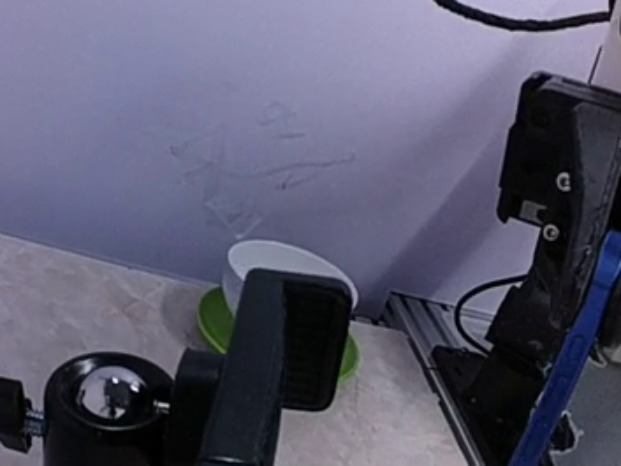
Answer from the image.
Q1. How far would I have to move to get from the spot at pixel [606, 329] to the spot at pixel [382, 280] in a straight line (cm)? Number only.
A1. 58.4

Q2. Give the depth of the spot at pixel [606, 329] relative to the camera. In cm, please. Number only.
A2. 15.2

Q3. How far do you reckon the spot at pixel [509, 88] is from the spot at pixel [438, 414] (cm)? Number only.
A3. 35.9

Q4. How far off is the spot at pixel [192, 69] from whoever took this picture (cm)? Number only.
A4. 59.6

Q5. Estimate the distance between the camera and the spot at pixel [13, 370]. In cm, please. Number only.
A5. 39.3

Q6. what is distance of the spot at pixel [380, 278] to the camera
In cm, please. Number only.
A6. 73.3

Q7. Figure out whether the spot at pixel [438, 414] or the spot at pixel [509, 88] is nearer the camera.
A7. spot at pixel [438, 414]

